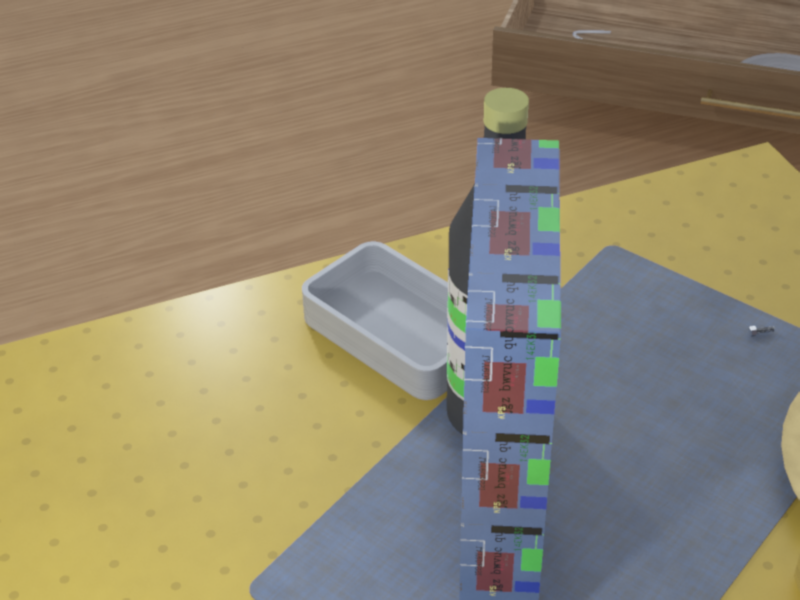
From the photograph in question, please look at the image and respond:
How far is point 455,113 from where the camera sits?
2.59 metres

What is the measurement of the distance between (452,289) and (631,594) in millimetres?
256

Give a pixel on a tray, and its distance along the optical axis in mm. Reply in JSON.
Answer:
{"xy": [384, 316], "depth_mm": 1246}

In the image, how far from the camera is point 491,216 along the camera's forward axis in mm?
875

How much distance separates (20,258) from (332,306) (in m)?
1.18

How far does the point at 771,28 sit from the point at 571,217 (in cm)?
130.3

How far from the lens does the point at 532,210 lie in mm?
879

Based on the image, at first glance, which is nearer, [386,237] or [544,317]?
[544,317]

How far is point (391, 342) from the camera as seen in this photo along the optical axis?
1222 mm

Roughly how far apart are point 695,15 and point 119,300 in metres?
1.12

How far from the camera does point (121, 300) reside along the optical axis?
2.22 metres

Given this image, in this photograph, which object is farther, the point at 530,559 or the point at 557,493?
the point at 557,493

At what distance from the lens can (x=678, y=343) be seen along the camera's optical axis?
1220mm

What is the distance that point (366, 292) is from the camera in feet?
4.17

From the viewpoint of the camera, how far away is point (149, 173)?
8.082 feet

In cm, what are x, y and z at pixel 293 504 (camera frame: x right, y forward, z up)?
(-8.2, 109.5, -15.7)

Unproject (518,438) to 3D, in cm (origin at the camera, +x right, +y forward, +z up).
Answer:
(7.1, 85.6, -8.3)

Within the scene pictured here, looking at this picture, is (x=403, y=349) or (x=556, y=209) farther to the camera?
(x=403, y=349)
